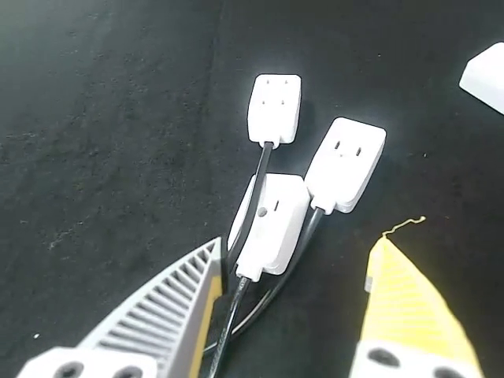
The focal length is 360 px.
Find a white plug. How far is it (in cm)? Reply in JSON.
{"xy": [343, 163], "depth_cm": 18.7}
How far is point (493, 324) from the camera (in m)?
0.156
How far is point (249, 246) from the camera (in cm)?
16.8
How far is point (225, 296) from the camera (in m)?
0.178
